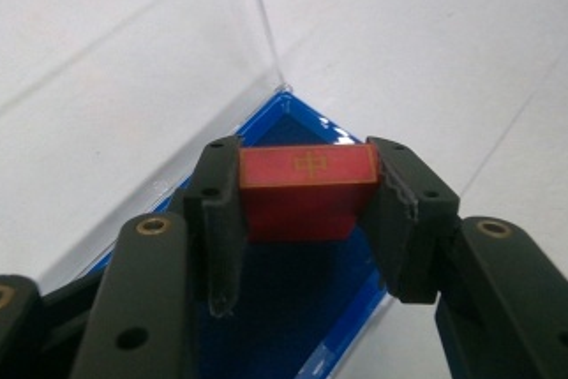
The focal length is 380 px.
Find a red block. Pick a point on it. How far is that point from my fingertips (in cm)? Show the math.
Where the fingertips would meet: pixel (294, 188), depth ≈ 10.8 cm
Red block: pixel (309, 184), depth ≈ 8.2 cm
Ahead = object depth - fingertip depth = 8.2 - 10.8 = -2.6 cm
Right of the fingertips ≈ 0.2 cm
Down from the fingertips ≈ 0.0 cm
Straight-line distance = √(ahead² + right² + down²) = √((-2.6)² + 0.2² + 0.0²) = 2.6 cm
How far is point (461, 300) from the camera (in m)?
0.074
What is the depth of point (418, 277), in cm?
8.3
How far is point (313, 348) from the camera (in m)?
0.123
